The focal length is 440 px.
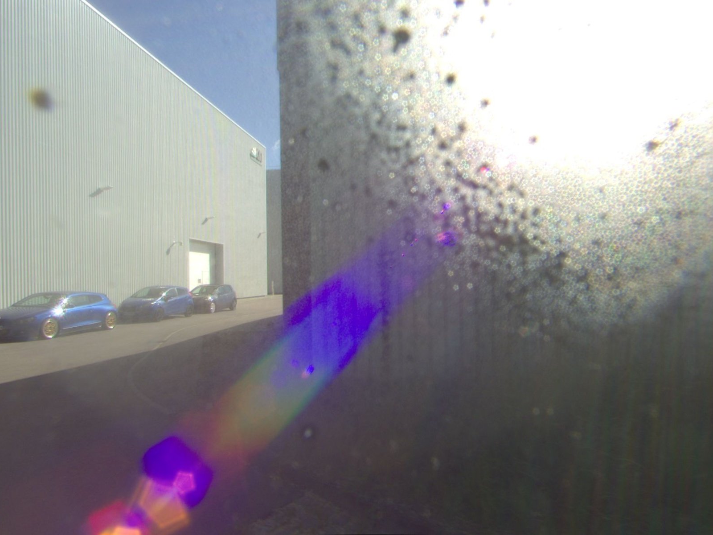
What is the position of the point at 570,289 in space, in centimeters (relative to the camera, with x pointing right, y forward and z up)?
(243, 488, -23)

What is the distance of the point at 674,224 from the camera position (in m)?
4.70

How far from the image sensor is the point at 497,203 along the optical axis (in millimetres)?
5000

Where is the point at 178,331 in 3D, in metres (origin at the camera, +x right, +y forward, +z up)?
(-6.09, 15.24, -2.14)

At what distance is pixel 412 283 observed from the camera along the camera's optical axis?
5132 millimetres

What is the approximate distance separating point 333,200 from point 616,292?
3.39 metres

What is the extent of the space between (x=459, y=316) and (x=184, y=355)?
22.8ft

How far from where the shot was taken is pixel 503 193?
498 centimetres

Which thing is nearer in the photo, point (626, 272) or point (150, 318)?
point (626, 272)

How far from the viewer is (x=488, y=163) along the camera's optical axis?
502cm

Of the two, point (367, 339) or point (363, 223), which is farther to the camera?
point (363, 223)

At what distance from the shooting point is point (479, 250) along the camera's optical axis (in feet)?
16.6

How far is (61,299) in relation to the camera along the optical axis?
14.0m

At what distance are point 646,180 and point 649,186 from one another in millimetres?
81

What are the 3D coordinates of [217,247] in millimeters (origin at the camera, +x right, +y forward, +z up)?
(-11010, 35225, 1512)

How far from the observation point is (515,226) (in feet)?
16.3

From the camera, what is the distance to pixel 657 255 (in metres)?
4.73

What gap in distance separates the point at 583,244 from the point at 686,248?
42.7 inches

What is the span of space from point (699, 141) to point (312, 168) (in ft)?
14.3

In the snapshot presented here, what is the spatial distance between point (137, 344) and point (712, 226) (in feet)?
41.4
